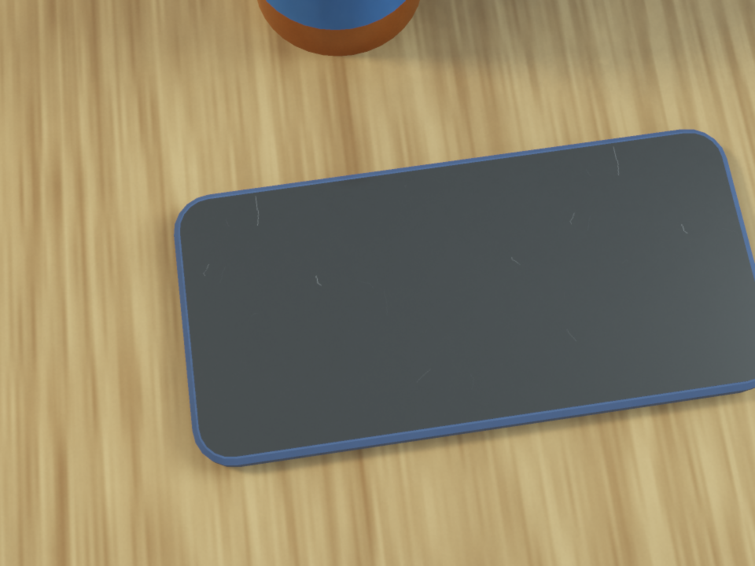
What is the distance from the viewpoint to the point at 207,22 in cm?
29.0

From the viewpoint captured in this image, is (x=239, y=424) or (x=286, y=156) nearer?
(x=239, y=424)

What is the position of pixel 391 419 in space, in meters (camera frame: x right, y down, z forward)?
(0.004, 0.035, 0.249)

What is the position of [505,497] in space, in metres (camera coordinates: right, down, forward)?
(0.033, 0.056, 0.252)

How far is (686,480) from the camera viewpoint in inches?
9.95

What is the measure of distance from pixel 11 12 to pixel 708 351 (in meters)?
0.223

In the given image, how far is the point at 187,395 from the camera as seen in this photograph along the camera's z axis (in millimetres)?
260

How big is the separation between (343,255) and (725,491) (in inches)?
4.62

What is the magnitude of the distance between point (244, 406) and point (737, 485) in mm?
130

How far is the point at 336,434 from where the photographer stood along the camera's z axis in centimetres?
24.8

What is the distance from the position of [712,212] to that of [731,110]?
37 mm

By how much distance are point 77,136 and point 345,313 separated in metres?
0.096

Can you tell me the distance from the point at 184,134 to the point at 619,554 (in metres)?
0.166

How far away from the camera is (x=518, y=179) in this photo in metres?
0.267

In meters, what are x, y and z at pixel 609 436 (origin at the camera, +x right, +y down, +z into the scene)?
(0.061, 0.041, 0.256)

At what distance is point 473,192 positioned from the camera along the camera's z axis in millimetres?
266

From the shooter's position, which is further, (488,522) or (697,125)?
(697,125)

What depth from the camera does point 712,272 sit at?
0.852 feet

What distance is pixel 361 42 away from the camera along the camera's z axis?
0.281 m

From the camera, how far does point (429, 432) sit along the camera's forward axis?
249 mm

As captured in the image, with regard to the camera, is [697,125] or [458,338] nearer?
[458,338]
